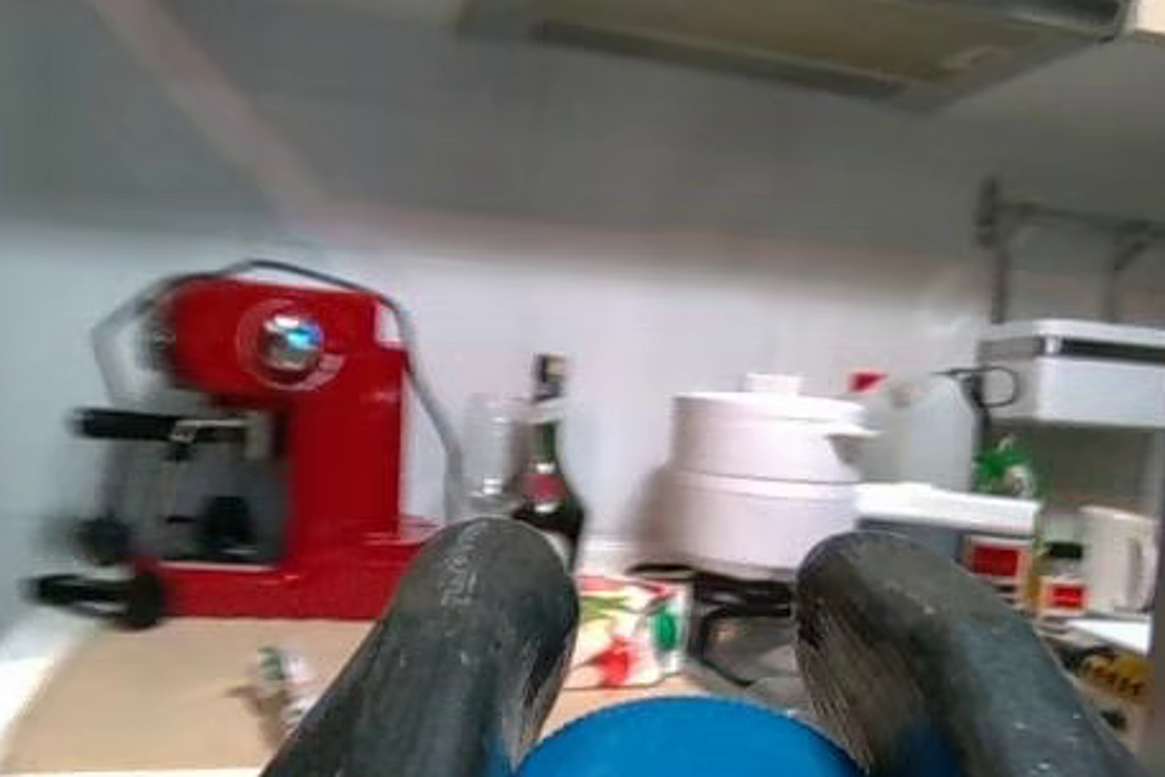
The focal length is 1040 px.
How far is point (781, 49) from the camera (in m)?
1.048
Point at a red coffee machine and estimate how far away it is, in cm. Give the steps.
Position in the image: (296, 373)
Edges: (223, 273), (235, 615)
Apparent size = sqrt((235 - 223)**2 + (615 - 273)**2) = 342 px
Real size ~ 27.7 cm
Depth = focal length * real size / apparent size = 1040 * 27.7 / 342 = 84.2 cm
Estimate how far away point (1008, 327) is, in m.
1.203
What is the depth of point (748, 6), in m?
0.939
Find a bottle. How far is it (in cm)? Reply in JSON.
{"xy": [551, 505], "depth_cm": 101.1}
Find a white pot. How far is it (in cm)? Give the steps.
Position in the image: (783, 436)
Edges: (673, 420), (871, 436)
Apparent size = sqrt((871 - 673)**2 + (436 - 420)**2) = 199 px
Real size ~ 18.6 cm
Depth = focal length * real size / apparent size = 1040 * 18.6 / 199 = 97.2 cm
